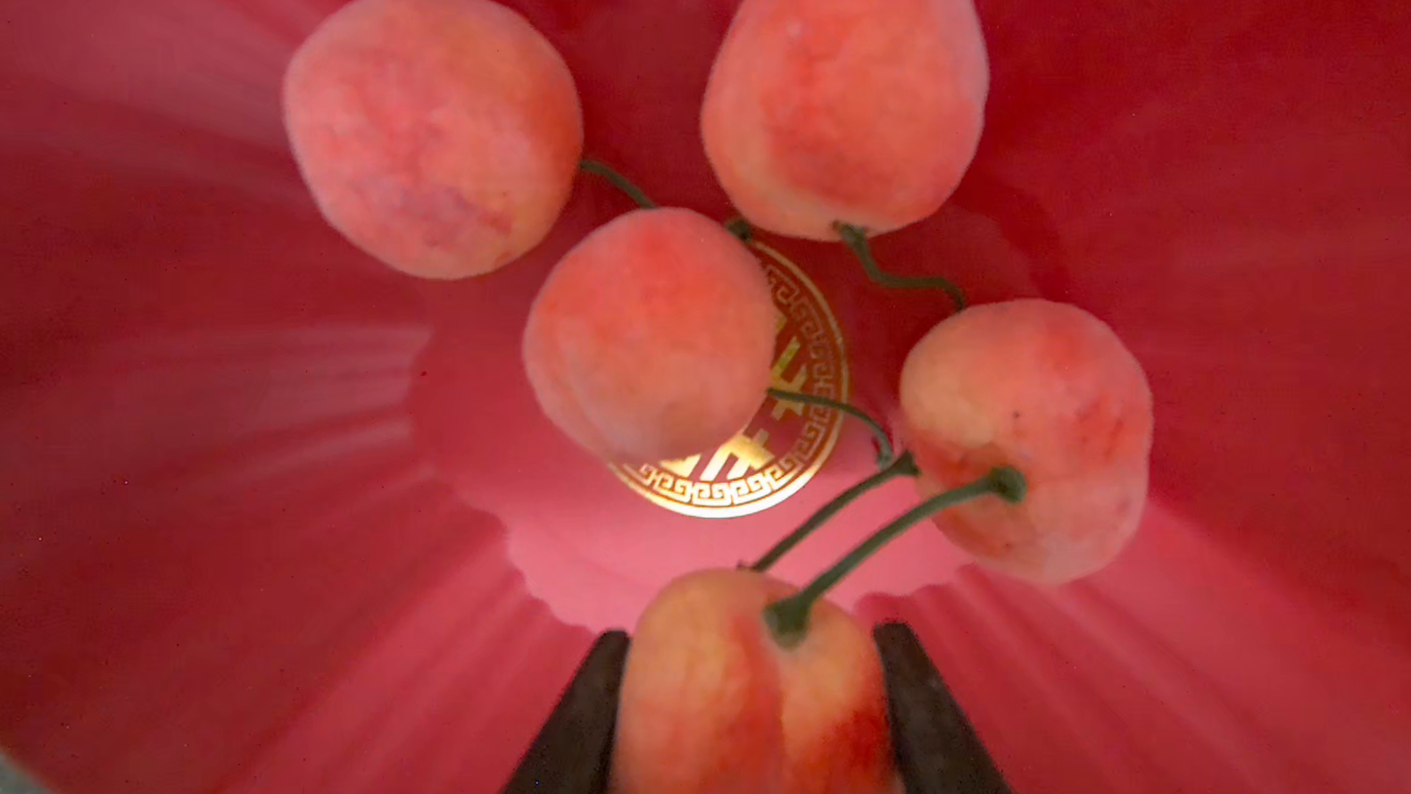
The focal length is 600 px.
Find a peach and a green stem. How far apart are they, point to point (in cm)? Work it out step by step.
Peach: pixel (427, 89), depth ≈ 8.1 cm
Green stem: pixel (789, 614), depth ≈ 8.0 cm
Gap across the image ≈ 8.2 cm
Depth gap = 8.1 − 8.0 = 0.1 cm
Straight-line distance = √(gap across the image² + depth gap²) = √(8.2² + 0.1²) = 8.2 cm
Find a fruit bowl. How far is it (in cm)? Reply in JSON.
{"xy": [271, 562], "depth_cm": 12.4}
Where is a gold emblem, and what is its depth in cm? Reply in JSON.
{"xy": [735, 480], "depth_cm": 13.3}
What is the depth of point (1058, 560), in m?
0.09
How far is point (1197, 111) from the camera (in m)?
0.09
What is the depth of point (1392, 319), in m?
0.08
